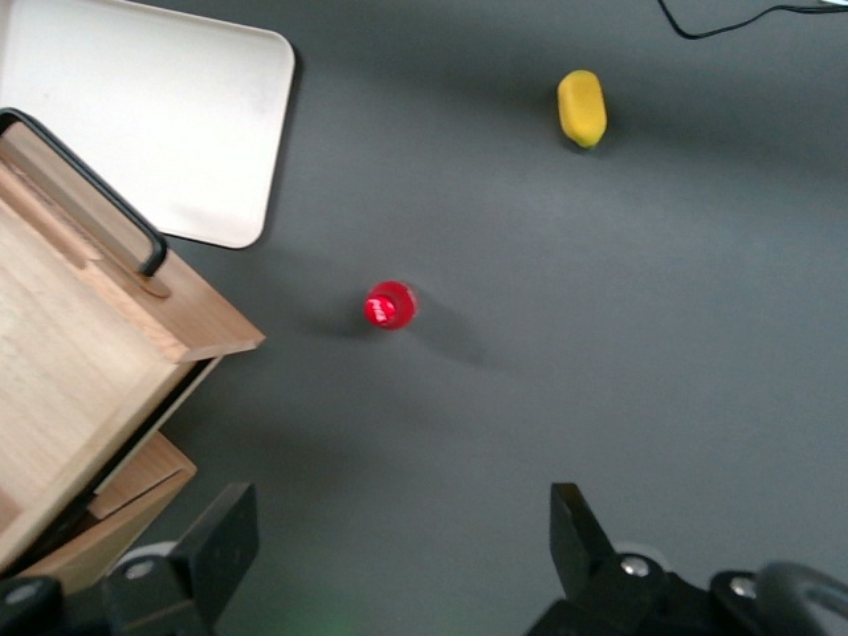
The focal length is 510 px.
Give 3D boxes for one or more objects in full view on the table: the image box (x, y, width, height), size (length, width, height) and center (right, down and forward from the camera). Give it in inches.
1. red bottle: [364, 281, 53, 49], [1.8, 1.6, 7.5], [-1.1, -0.6, 21.8] in
2. yellow toy: [556, 70, 51, 78], [3.3, 1.8, 2.0], [7.2, -9.5, 23.5] in

